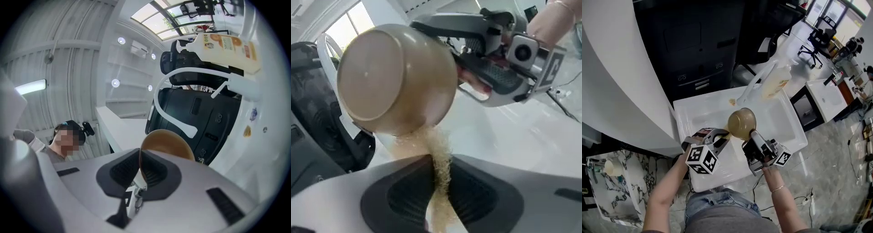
In camera coordinates, the bowl at [395, 79] has a depth of seven centimetres.
The range offset of pixel [546, 43] beyond pixel [417, 18] is four centimetres.
Between the bowl at [395, 79] and the tan sponge at [439, 178], the distance is nine centimetres.
The tan sponge at [439, 178] is at a depth of eleven centimetres.
The real-world distance between pixel [546, 43] and pixel [388, 59] is approximately twenty-two centimetres.
In the depth comparison of pixel [549, 81] and pixel [418, 13], the closer one is pixel [549, 81].
Pixel [412, 10] is at a depth of three hundred twenty-nine centimetres.
